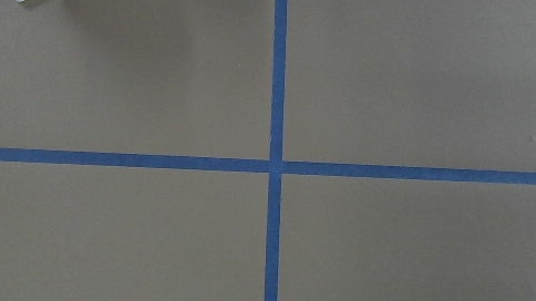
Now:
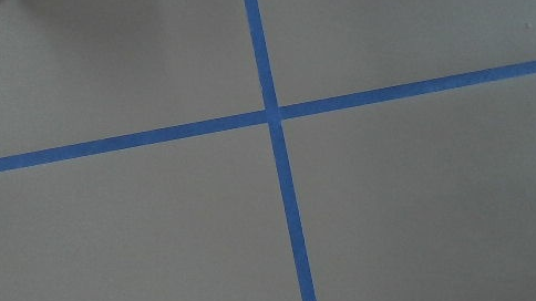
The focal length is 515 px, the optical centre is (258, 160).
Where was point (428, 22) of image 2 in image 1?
[439, 114]
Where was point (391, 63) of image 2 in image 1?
[397, 144]
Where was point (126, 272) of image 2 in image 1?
[101, 285]
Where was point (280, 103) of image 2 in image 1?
[284, 157]
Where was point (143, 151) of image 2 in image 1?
[145, 172]
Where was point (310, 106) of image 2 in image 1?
[312, 167]
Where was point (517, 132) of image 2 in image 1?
[500, 236]
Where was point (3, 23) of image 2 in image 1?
[43, 22]
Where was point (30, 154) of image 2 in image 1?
[37, 151]
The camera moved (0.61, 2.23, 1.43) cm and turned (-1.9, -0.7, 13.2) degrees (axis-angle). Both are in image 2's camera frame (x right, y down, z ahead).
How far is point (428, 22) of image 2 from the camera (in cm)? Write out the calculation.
Match in image 1: (439, 114)
Lens distortion: small
Corrected for the turn = (439, 114) rotated by (1.9, 0.7, -13.2) degrees = (430, 55)
Disparity in y = 55 − 22 = 33 px
Pixels from centre = 55 − 160 = -105 px
Depth = (focal length × move down − pixels from centre × move ahead) / disparity = (515 × 2.23 − (-105) × 1.43) / 33 = (1148.45 − (-150.15)) / 33 = 1298.6 / 33 = 39.4 cm
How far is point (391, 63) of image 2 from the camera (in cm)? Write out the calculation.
Match in image 1: (397, 144)
Lens distortion: small
Corrected for the turn = (397, 144) rotated by (1.9, 0.7, -13.2) degrees = (395, 95)
Disparity in y = 95 − 63 = 32 px
Pixels from centre = 95 − 160 = -65 px
Depth = (focal length × move down − pixels from centre × move ahead) / disparity = (515 × 2.23 − (-65) × 1.43) / 32 = (1148.45 − (-92.95)) / 32 = 1241.4 / 32 = 38.8 cm
